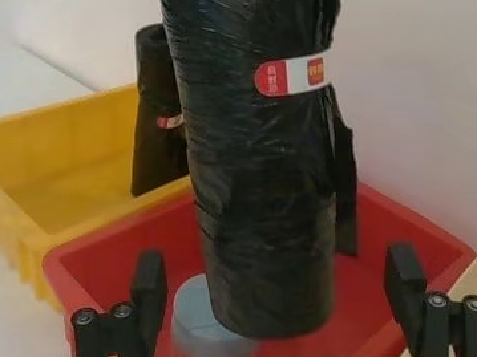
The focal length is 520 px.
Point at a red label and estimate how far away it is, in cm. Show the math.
Pixel: (291, 74)
Edge pixels: (288, 58), (294, 95)
Size in pixels = sqrt((294 - 288)^2 + (95 - 58)^2) = 37 px
Physical size ≈ 1.1 cm
Depth = focal length * physical size / size in pixels = 520 * 1.1 / 37 = 15.5 cm
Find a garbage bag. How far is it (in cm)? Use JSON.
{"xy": [253, 191], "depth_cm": 16.0}
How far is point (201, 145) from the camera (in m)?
0.16
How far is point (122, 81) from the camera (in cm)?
64.2
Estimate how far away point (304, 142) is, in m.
0.16
